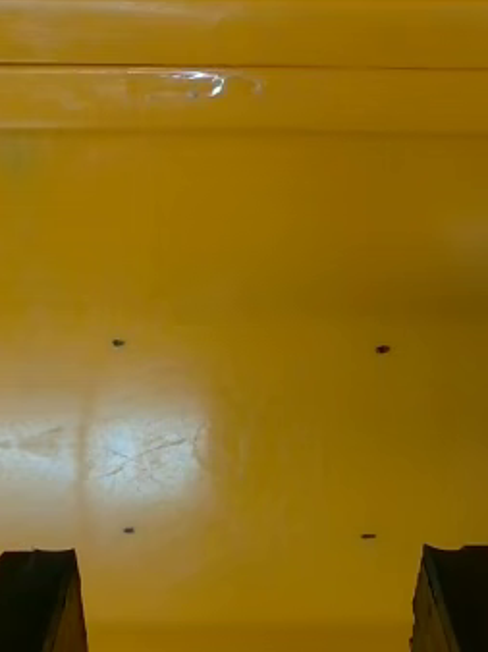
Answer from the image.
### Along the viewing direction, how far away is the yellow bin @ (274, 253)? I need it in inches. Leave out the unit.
10.1

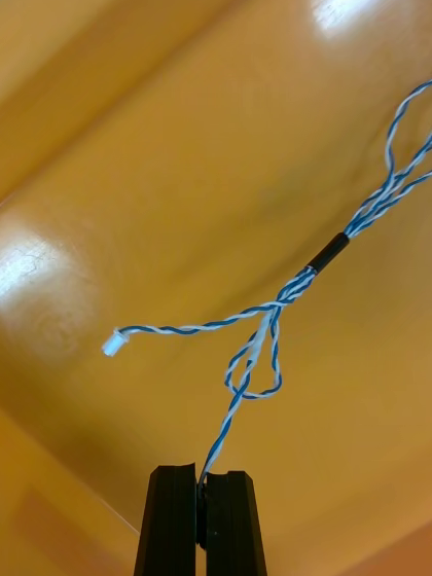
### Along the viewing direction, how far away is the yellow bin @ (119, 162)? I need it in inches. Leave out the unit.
6.1

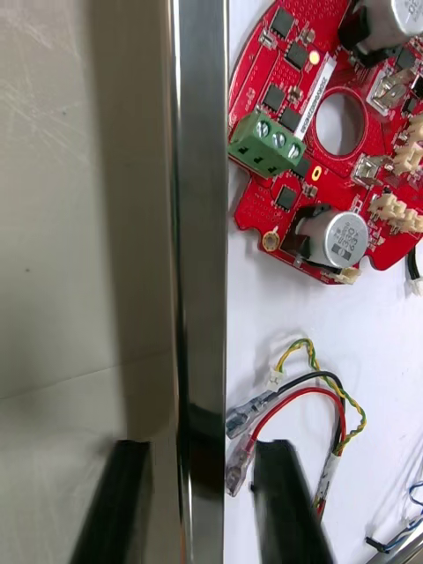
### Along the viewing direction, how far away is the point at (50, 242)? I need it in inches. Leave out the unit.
3.3

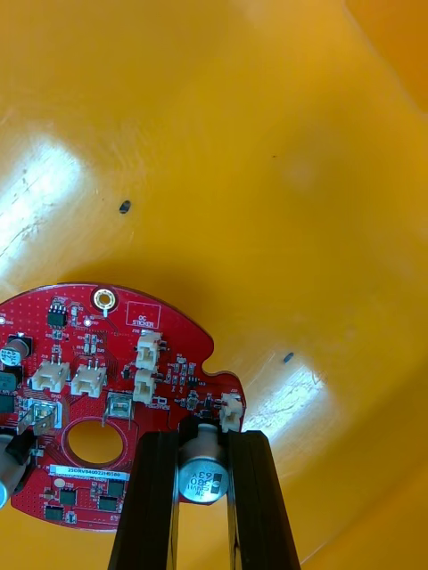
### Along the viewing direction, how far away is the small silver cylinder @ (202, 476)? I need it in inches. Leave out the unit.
3.7

